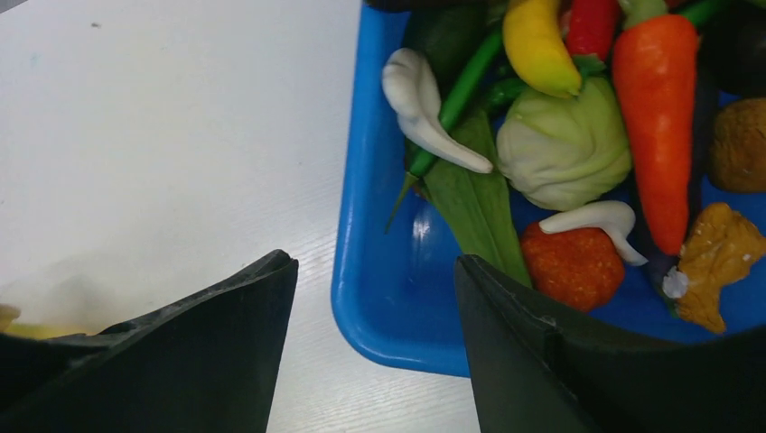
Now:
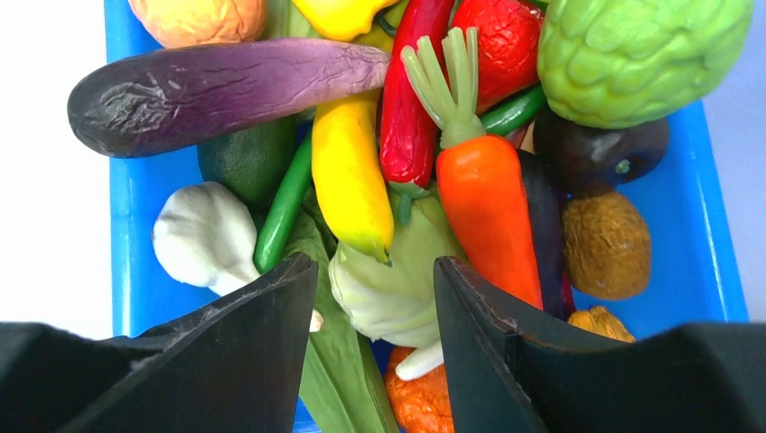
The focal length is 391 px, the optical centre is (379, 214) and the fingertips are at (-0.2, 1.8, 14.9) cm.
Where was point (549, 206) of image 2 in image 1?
[708, 104]
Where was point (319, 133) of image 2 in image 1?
[513, 18]
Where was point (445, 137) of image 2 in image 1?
[630, 18]
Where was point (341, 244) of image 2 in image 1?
[517, 109]
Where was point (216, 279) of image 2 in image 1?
[418, 119]
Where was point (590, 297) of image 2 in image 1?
[728, 193]
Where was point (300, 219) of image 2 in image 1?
[473, 100]
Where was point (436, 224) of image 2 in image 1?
[605, 96]
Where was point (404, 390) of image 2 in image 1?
[539, 248]
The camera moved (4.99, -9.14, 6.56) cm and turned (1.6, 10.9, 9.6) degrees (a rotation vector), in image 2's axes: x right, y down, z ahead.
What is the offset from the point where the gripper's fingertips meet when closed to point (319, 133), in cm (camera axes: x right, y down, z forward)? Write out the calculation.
Match in image 1: (513, 18)
Lens distortion: small
With the camera's turn undone = (513, 18) rotated by (-1.6, -10.9, -9.6) degrees = (402, 26)
Parallax in y = 26 - 133 = -107 px
Pixels from centre = 26 - 214 = -188 px
Depth = (focal length * move down - pixels from centre * move ahead) / parallax = (391 * (-9.14) - (-188) * 6.56) / (-107) = (-3573.74 - (-1233.28)) / (-107) = -2340.46 / (-107) = 21.9 cm
Right of the camera = (x - centre x) * depth / focal length = (319 - 379) * 21.9 / 391 = -3.4 cm
Down from the camera = (y - centre y) * depth / focal length = (133 - 214) * 21.9 / 391 = -4.5 cm
Offset = (right, down, depth) - fingertips = (-3.4, -4.5, 21.9) - (-0.2, 1.8, 14.9) = (-3.2, -6.3, 7.0) cm
Would closing now pinch that exact spot? no
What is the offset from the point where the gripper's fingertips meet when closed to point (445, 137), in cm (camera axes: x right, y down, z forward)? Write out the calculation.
Match in image 1: (630, 18)
Lens distortion: small
With the camera's turn undone = (630, 18) rotated by (-1.6, -10.9, -9.6) degrees = (503, 18)
Parallax in y = 18 - 137 = -119 px
Pixels from centre = 18 - 214 = -196 px
Depth = (focal length * move down - pixels from centre * move ahead) / parallax = (391 * (-9.14) - (-196) * 6.56) / (-119) = (-3573.74 - (-1285.76)) / (-119) = -2287.98 / (-119) = 19.2 cm
Right of the camera = (x - centre x) * depth / focal length = (445 - 379) * 19.2 / 391 = 3.2 cm
Down from the camera = (y - centre y) * depth / focal length = (137 - 214) * 19.2 / 391 = -3.8 cm
Offset = (right, down, depth) - fingertips = (3.2, -3.8, 19.2) - (-0.2, 1.8, 14.9) = (3.4, -5.6, 4.3) cm
Would closing now pinch that exact spot? no
